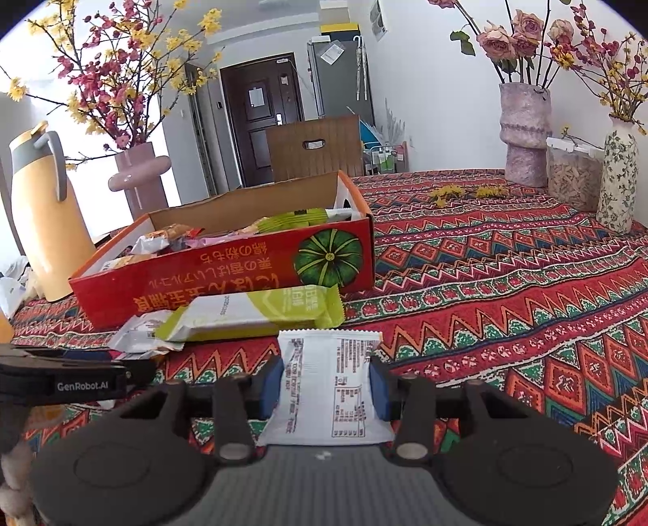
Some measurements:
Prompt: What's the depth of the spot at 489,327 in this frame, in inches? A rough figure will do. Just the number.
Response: 8

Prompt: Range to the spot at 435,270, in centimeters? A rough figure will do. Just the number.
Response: 28

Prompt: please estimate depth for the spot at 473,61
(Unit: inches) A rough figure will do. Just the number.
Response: 30

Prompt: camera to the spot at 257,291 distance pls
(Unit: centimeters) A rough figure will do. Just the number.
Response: 25

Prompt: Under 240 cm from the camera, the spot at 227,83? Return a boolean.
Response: false

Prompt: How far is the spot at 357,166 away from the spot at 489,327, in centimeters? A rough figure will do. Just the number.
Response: 110

